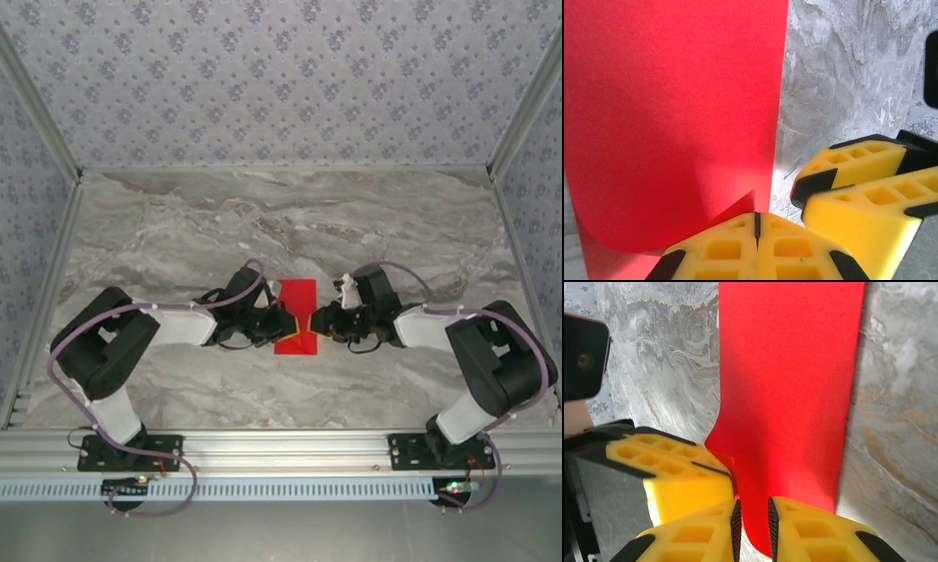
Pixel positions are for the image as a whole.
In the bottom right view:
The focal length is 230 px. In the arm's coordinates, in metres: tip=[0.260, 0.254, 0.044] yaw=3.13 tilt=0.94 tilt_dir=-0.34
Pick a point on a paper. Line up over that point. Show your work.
Paper: at (789, 381)
Going straight down, the gripper lands at: (802, 487)
Gap right in the picture ≈ -0.008 m
Gap up in the picture ≈ 0.051 m
Picture right, in the arm's axes = (cos(yaw), sin(yaw)) = (cos(3.13), sin(3.13)) = (-1.000, 0.012)
Picture up, in the arm's axes = (-sin(yaw), cos(yaw)) = (-0.012, -1.000)
Move = gap right × picture right + gap up × picture up = -0.008 × (-1.000, 0.012) + 0.051 × (-0.012, -1.000) = (0.007, -0.051) m
Target = tip + move = (0.260, 0.254) + (0.007, -0.051) = (0.267, 0.203) m
Distance to move = √(0.007² + (-0.051)²) = 0.051 m
Lined up before the move (within 0.02 m)? 0.051 ≥ 0.02, so no
